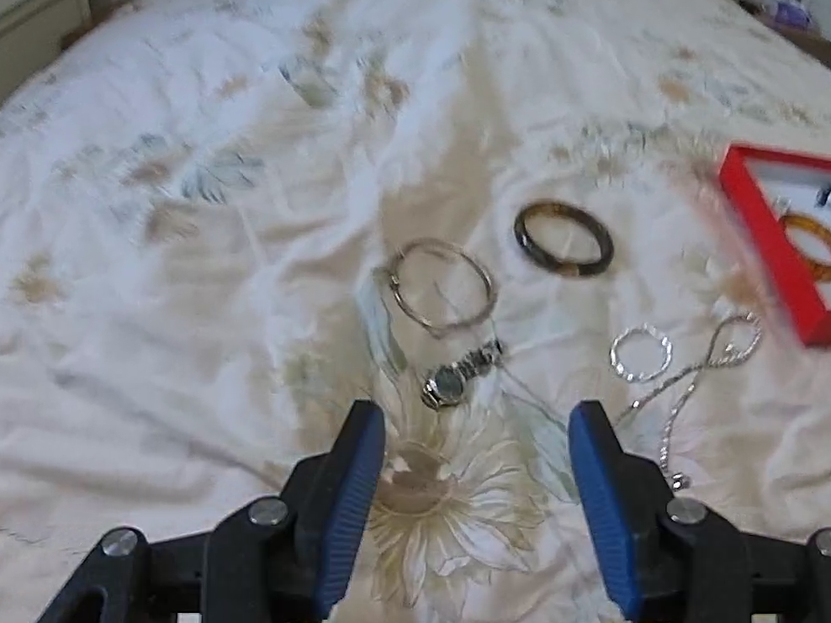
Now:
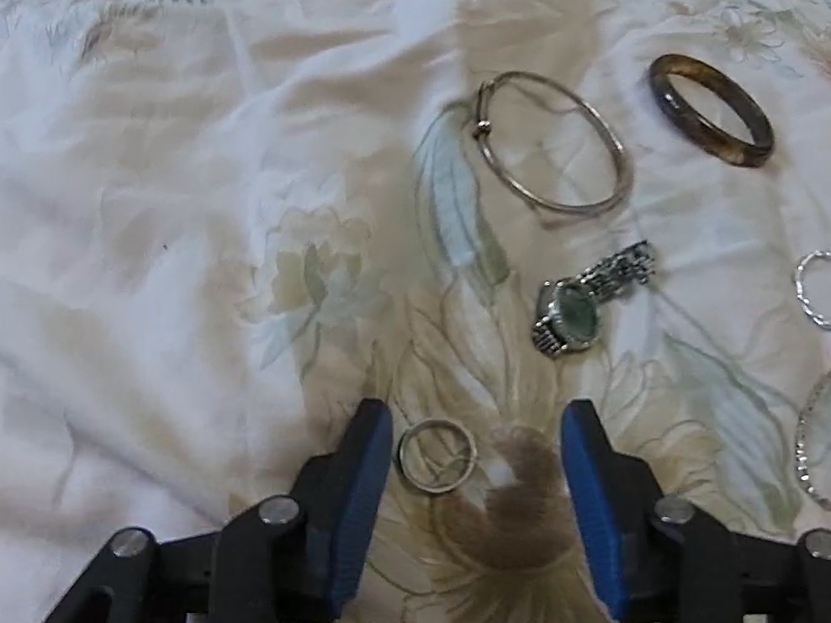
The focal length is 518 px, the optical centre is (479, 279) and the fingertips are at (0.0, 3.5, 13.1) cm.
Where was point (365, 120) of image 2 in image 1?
[328, 284]
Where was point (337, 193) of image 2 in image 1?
[313, 328]
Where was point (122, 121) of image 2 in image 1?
[187, 286]
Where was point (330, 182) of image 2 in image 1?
[309, 323]
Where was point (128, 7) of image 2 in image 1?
[174, 204]
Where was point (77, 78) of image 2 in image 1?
[150, 254]
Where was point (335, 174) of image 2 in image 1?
[312, 318]
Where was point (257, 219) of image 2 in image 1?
[273, 343]
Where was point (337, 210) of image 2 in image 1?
[313, 337]
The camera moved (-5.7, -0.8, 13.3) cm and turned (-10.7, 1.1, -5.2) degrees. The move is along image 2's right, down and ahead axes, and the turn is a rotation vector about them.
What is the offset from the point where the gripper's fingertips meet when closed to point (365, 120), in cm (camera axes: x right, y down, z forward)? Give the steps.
In image 1: (328, 284)
Lens distortion: too large to triangulate
Depth ≈ 16.8 cm
Right of the camera ≈ -3.9 cm
Down from the camera ≈ -5.4 cm
From the fingertips = (right, down, depth) - fingertips = (-3.9, -5.4, 16.8) - (0.0, 3.5, 13.1) = (-3.9, -8.9, 3.7) cm
Would the fingertips close on that exact spot? no
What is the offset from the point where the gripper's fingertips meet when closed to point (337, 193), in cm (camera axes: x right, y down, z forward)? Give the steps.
In image 1: (313, 328)
Lens distortion: too large to triangulate
Depth ≈ 14.3 cm
Right of the camera = (x - centre x) × depth / focal length = (337 - 479) × 14.3 / 518 = -3.9 cm
Down from the camera = (y - centre y) × depth / focal length = (193 - 279) × 14.3 / 518 = -2.4 cm
From the fingertips = (right, down, depth) - fingertips = (-3.9, -2.4, 14.3) - (0.0, 3.5, 13.1) = (-3.9, -5.9, 1.2) cm
Would the fingertips close on that exact spot? no
